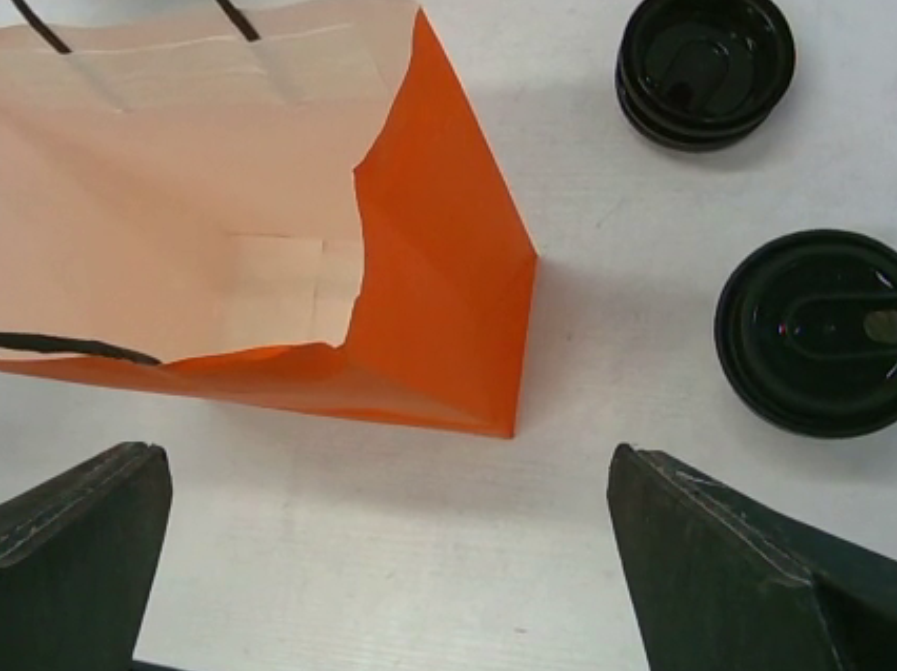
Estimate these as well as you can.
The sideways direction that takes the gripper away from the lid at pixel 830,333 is left.
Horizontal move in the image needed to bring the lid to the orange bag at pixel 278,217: left.
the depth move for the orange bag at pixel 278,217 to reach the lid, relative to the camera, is closer
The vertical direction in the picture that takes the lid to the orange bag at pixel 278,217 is up.
